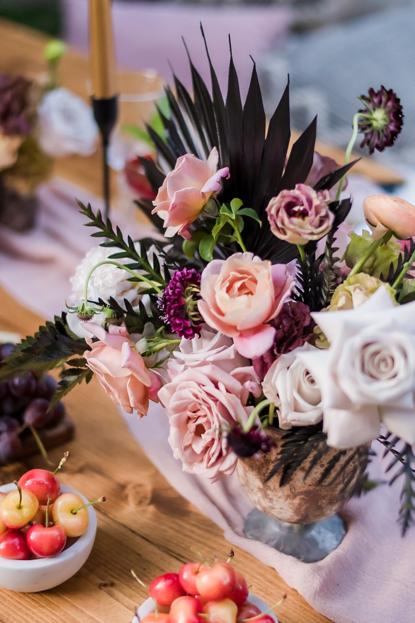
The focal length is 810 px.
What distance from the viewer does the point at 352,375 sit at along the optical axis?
0.52 m

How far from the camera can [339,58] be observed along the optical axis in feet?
7.49

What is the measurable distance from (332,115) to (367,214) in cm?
163

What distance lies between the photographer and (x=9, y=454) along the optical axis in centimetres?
89

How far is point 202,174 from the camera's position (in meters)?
0.67

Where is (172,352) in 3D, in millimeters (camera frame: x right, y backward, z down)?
(-30, -695, 36)

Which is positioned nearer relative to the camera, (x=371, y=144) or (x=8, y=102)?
(x=371, y=144)

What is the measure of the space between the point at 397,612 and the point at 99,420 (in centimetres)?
43

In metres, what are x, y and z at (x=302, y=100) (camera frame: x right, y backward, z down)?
(0.26, -2.26, -0.58)

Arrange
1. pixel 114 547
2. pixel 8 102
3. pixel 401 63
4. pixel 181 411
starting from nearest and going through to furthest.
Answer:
pixel 181 411, pixel 114 547, pixel 8 102, pixel 401 63

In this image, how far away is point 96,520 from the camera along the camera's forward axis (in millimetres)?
826

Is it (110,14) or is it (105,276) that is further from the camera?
(110,14)

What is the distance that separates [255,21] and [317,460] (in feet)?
7.11

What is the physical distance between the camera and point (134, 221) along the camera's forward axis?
55.2 inches

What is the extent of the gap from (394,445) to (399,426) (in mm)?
88

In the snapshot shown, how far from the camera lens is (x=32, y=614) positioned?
733 millimetres

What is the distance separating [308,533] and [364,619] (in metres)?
0.11

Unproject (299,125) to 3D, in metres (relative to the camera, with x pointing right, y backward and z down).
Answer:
(0.26, -2.27, -0.51)

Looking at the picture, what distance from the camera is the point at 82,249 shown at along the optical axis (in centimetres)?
134

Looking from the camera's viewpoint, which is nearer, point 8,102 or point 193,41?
point 8,102

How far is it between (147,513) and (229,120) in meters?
0.42

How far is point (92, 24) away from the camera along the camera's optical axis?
41.1 inches

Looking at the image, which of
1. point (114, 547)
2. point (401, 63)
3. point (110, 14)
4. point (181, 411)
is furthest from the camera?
point (401, 63)
